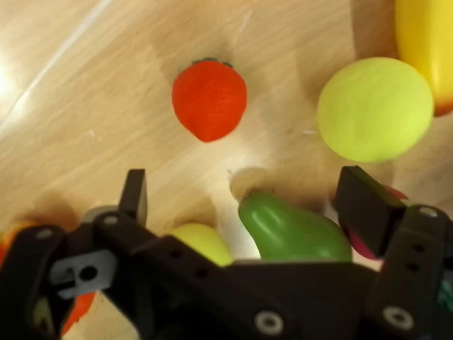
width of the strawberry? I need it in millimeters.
42 millimeters
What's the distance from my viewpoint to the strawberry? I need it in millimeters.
186 millimeters
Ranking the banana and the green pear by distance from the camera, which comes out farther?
the green pear
